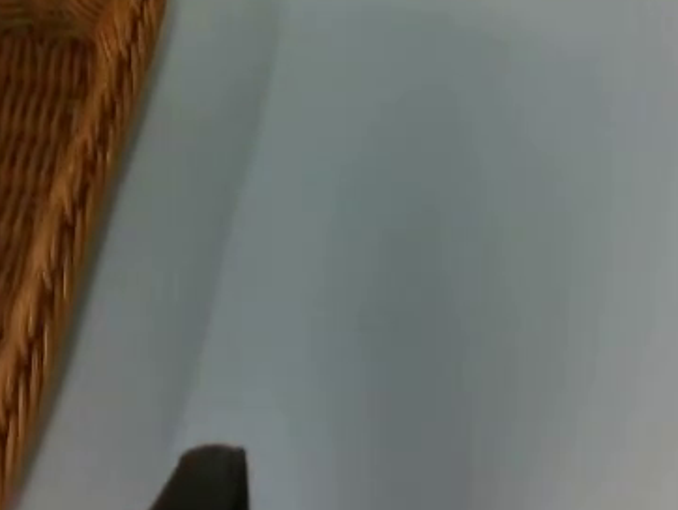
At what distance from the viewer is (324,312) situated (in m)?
0.474

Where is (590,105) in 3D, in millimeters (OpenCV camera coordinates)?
(113, -67, 515)

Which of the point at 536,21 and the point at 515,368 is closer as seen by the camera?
the point at 515,368

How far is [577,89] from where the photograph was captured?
0.518 m

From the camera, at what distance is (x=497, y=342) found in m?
0.475

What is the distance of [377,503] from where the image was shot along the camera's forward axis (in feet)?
1.477

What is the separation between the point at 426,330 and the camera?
1.557ft

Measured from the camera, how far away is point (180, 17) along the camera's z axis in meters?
0.514

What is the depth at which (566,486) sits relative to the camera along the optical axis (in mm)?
458

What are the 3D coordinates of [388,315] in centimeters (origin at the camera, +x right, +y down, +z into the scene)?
(2.1, 2.5, 47.6)

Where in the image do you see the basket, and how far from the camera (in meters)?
[88,199], 0.425 meters

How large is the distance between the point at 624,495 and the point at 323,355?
0.130 m

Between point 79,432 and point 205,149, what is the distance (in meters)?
0.132

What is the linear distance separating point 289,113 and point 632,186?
15.3 centimetres

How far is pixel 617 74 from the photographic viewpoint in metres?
0.522

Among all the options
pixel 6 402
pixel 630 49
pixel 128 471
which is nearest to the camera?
pixel 6 402

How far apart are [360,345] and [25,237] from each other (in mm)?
145

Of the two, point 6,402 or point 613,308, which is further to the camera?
point 613,308
